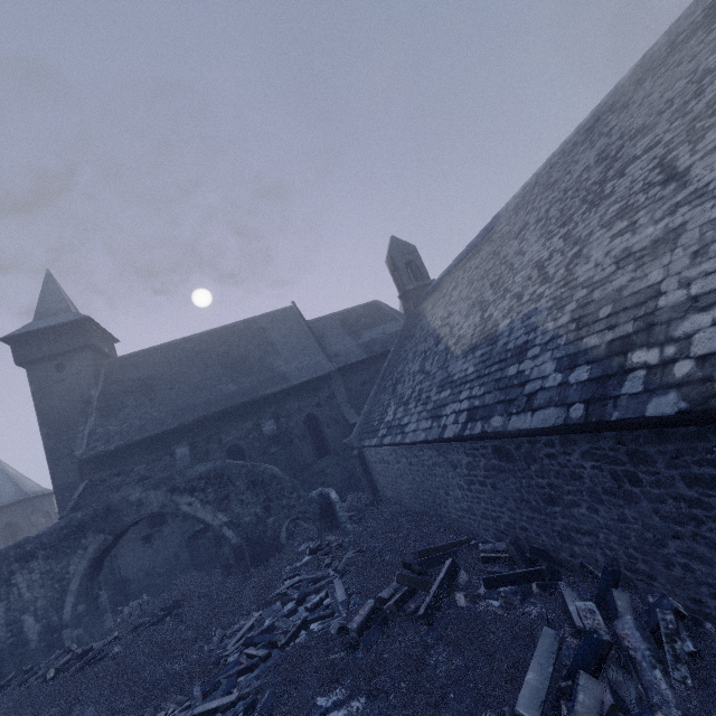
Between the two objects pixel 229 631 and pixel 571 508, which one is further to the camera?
pixel 229 631

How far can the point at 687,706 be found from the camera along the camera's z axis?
3.38 meters

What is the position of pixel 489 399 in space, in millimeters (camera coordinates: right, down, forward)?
(2659, 849, 7242)

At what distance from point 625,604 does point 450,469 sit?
4699 millimetres

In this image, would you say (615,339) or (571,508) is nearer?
(615,339)

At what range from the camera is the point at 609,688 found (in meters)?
3.70

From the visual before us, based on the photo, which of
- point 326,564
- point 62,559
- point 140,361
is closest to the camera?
point 326,564

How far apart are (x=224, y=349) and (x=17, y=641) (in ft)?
49.1

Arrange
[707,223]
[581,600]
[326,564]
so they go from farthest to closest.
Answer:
[326,564]
[581,600]
[707,223]

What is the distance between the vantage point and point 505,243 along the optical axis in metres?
11.1

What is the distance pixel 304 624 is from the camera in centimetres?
830

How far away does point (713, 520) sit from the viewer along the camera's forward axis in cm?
372

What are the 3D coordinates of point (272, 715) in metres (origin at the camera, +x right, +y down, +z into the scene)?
(-1.26, 5.24, 5.25)

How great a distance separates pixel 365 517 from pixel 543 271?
36.6ft

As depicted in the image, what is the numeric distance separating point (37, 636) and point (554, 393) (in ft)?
59.1

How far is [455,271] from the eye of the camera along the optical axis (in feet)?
50.8

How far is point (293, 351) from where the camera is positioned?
72.8ft

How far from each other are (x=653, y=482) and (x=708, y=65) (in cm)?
693

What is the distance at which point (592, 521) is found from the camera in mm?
5266

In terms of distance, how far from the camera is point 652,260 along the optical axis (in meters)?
4.80

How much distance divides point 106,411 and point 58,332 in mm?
5861

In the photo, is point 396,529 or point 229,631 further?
point 396,529

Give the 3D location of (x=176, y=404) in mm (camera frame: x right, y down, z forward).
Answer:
(-9847, 2515, 19391)
